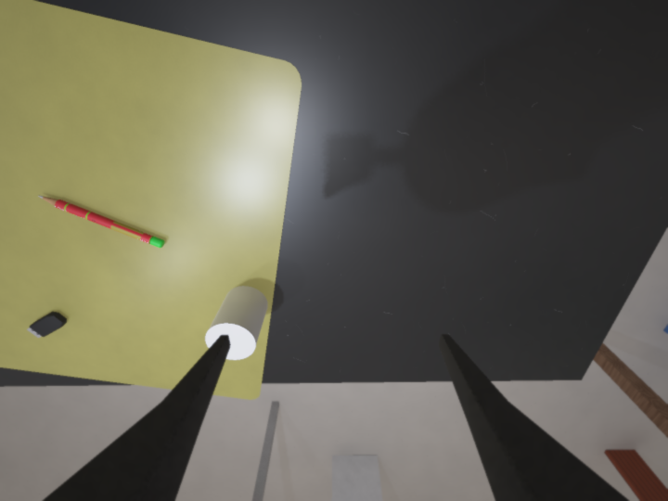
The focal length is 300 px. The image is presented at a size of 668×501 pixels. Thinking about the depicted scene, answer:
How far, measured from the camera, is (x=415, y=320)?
1.046 ft

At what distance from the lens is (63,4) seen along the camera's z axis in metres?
0.192

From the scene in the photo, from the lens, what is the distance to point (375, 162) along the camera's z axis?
24.0 centimetres

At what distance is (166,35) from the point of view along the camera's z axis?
7.85 inches

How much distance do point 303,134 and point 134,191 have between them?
0.151 m

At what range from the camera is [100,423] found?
1953 millimetres

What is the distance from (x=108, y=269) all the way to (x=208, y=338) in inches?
5.03

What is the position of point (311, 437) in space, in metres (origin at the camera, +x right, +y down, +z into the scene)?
(-0.154, 1.269, 2.021)

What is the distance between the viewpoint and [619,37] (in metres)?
0.200

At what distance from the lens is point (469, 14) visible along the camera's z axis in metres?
0.194

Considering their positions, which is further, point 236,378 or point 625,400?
point 625,400

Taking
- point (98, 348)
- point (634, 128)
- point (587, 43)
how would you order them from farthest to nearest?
point (98, 348) → point (634, 128) → point (587, 43)

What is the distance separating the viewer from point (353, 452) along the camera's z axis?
6.910 feet

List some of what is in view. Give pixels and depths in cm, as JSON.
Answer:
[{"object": "pen", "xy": [105, 222], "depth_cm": 25.6}, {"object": "cylinder", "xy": [239, 321], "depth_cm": 25.5}, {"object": "plug", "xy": [47, 324], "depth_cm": 30.9}]

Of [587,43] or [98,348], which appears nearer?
[587,43]

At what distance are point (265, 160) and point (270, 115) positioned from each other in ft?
0.109

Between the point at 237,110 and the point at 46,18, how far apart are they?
0.129 meters

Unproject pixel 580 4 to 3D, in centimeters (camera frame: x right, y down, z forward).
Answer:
(15.9, -15.9, 19.2)
